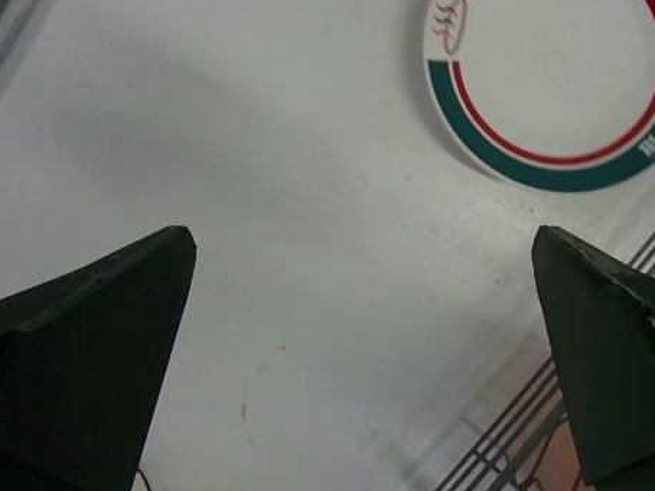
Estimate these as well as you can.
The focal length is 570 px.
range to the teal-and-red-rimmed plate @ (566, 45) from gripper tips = 0.308 m.
